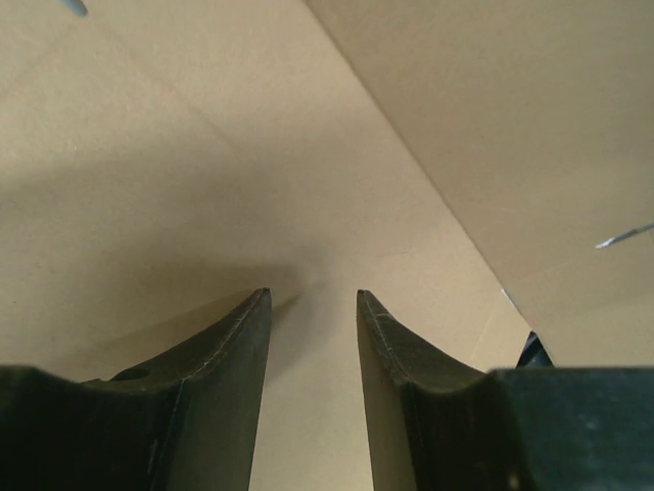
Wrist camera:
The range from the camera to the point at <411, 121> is 19.3 centimetres.
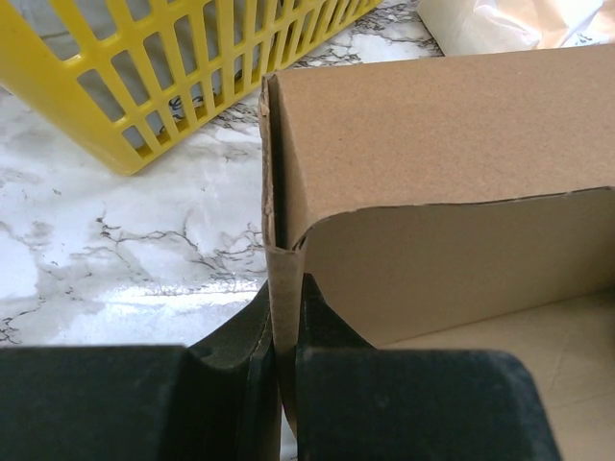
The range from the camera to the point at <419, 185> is 8.1 centimetres.
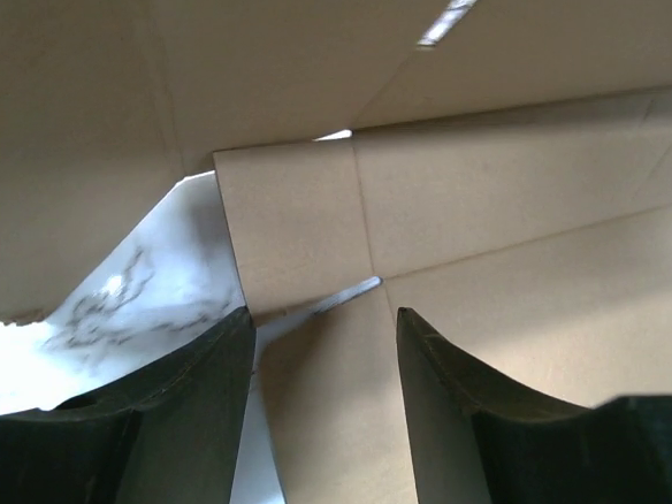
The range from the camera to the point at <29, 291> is 13.1 centimetres.
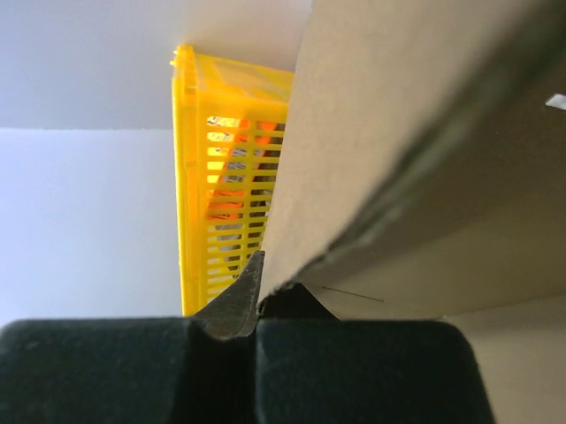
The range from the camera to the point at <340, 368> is 3.1 centimetres.
